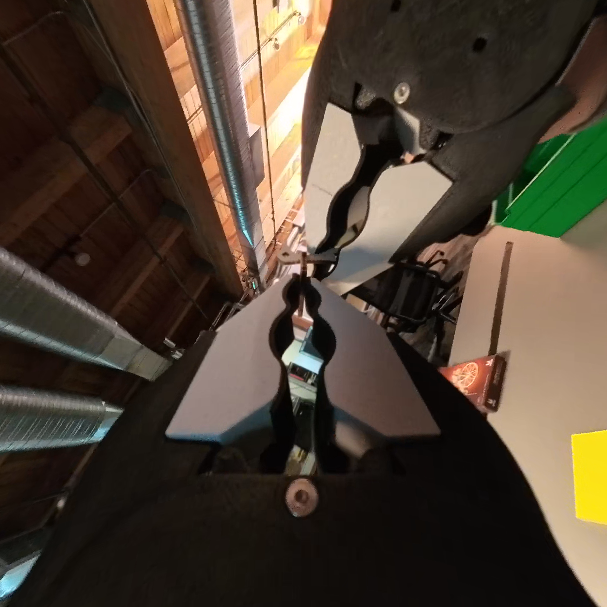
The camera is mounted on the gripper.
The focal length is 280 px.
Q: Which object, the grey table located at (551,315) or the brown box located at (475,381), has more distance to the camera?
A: brown box
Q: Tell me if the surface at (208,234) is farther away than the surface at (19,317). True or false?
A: true
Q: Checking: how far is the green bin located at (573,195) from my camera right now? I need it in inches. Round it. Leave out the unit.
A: 16
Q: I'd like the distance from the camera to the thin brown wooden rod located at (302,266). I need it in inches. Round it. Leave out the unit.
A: 5
